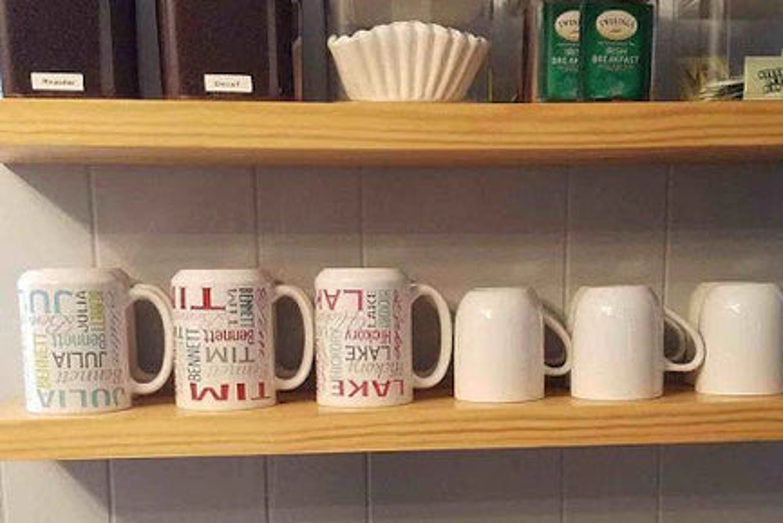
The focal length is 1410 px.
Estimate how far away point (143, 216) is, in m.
1.264
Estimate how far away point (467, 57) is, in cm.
112.8
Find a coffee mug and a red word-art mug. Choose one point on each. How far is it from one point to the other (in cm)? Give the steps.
Coffee mug: pixel (85, 341), depth ~ 112.5 cm
Red word-art mug: pixel (232, 339), depth ~ 114.3 cm
Gap across the image ~ 11.4 cm
Depth gap = 114.3 - 112.5 = 1.8 cm
Distance = sqrt(gap across the image**2 + depth gap**2) = sqrt(11.4**2 + 1.8**2) = 11.5 cm
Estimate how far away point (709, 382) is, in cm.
120.3
